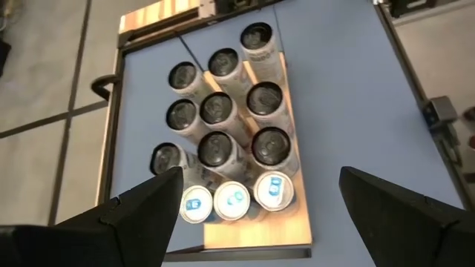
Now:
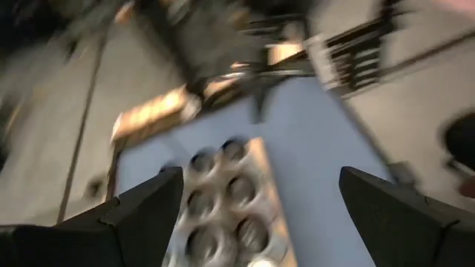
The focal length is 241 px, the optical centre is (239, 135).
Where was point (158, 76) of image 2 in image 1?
out of view
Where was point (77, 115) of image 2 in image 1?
[78, 11]
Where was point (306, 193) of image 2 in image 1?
[324, 117]
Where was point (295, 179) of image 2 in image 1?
[314, 101]
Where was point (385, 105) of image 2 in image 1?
[421, 42]
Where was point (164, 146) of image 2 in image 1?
[174, 50]
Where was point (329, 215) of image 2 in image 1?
[345, 143]
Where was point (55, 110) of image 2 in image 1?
[53, 2]
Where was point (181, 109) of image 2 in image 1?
[196, 9]
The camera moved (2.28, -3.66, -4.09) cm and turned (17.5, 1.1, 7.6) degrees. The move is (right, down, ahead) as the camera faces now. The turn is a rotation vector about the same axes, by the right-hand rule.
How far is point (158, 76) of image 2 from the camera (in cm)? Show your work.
Match in image 1: out of view, so can't triangulate
Depth by eye: about 264.2 cm
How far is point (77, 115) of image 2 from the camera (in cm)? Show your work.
Match in image 1: (78, 11)
Lens distortion: small
With the camera's turn undone = (78, 11) rotated by (-17.5, -1.1, -7.6) degrees = (76, 113)
Disparity in y = 113 - 115 = -2 px, too small to triangulate
Depth by eye: about 277.1 cm
